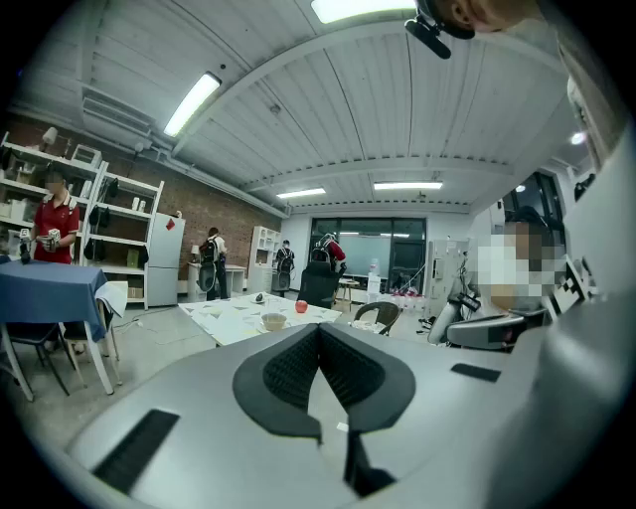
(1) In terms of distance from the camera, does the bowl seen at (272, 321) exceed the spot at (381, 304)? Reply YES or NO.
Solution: NO
